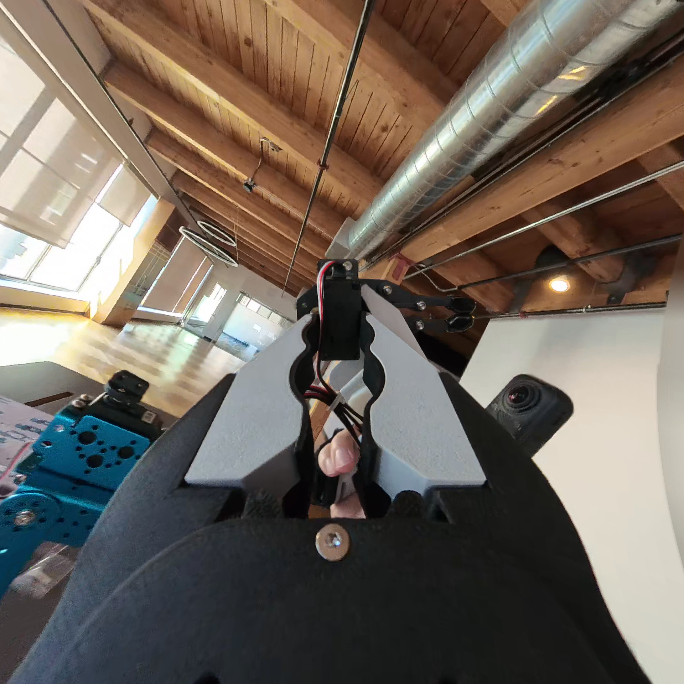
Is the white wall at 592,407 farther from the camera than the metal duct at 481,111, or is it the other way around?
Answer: white wall
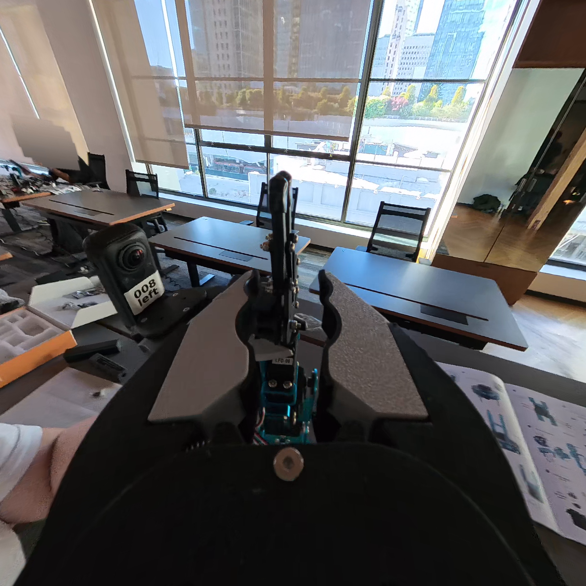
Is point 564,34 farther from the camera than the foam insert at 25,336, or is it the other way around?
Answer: point 564,34
